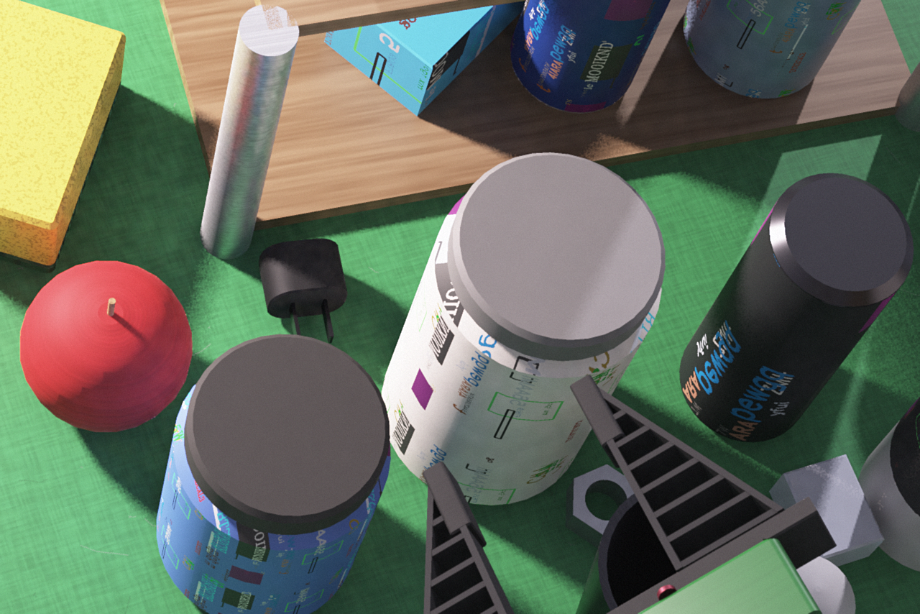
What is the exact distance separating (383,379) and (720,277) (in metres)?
0.149

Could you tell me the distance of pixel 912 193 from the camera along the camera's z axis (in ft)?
3.496

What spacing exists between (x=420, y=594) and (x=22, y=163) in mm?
221

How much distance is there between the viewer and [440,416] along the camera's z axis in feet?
2.995

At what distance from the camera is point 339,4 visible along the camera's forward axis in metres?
0.871

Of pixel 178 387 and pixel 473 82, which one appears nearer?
pixel 178 387

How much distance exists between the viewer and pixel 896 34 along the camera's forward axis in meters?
1.099

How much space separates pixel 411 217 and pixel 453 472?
0.125 meters

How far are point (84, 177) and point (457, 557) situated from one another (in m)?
0.362

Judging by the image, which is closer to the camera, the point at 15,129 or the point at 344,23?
the point at 344,23

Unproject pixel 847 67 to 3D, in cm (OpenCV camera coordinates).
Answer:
(16.5, -10.2, 107.7)

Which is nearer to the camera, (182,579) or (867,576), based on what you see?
(182,579)

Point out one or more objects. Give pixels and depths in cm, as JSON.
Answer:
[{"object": "can", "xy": [796, 305], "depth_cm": 89.5}, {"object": "nut", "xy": [578, 508], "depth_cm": 96.2}]

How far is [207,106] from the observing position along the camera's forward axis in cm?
101.4

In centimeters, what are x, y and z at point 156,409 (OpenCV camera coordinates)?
(-11.2, 3.8, 92.9)

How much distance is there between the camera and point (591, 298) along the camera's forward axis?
33.43 inches

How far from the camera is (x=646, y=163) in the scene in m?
1.048

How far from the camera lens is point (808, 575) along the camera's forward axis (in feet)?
3.080
